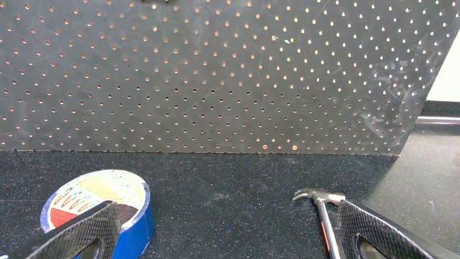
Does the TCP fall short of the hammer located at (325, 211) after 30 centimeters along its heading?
no
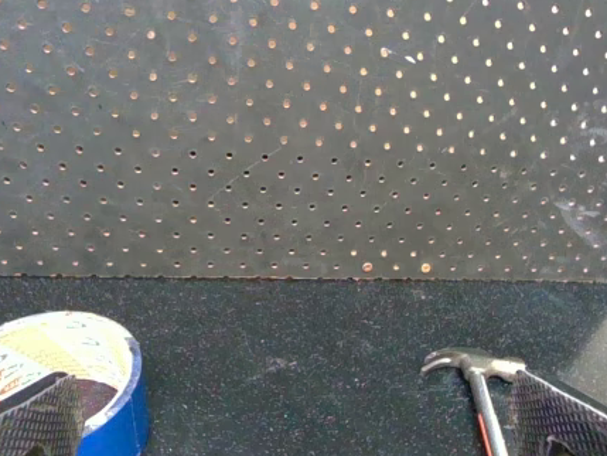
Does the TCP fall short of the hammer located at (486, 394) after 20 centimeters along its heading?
no
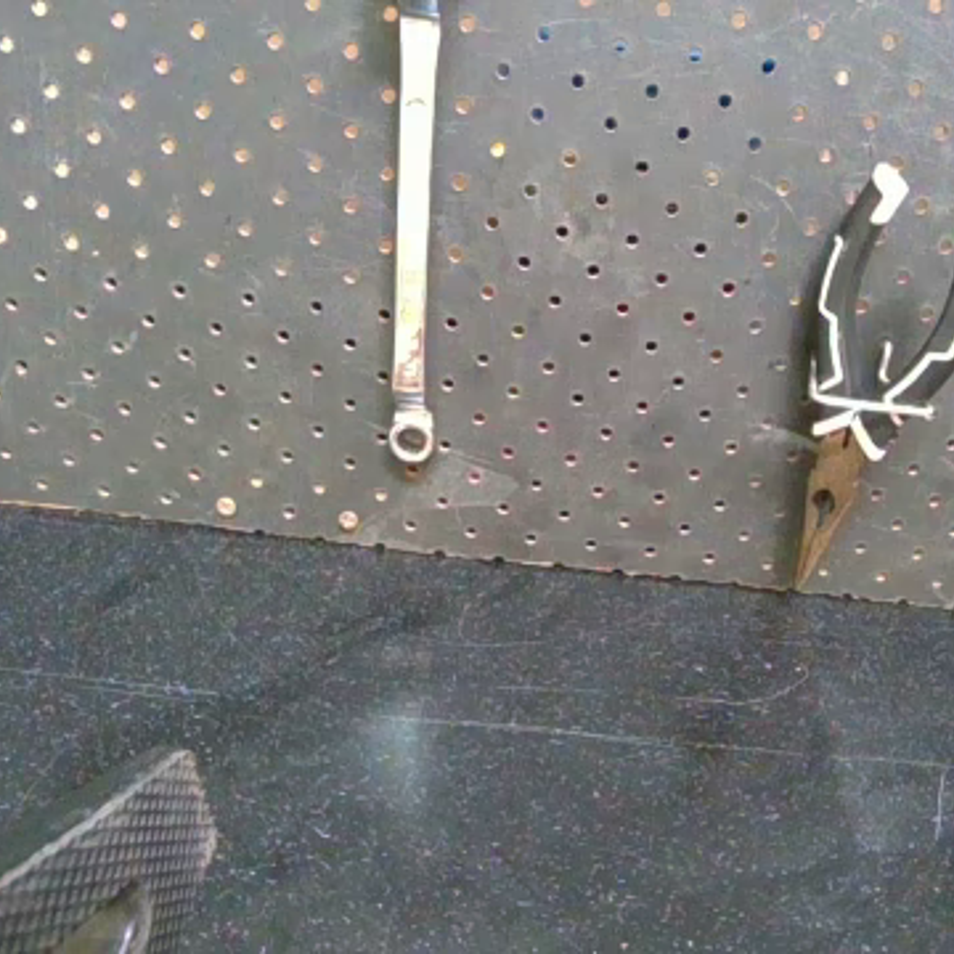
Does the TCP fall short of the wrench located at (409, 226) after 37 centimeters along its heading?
no
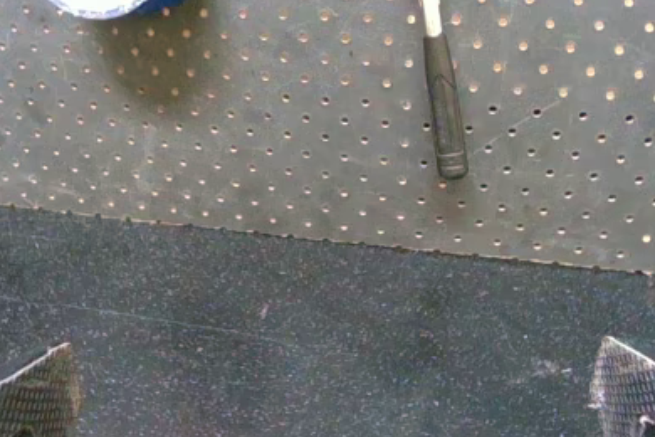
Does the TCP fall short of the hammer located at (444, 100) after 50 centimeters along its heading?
no
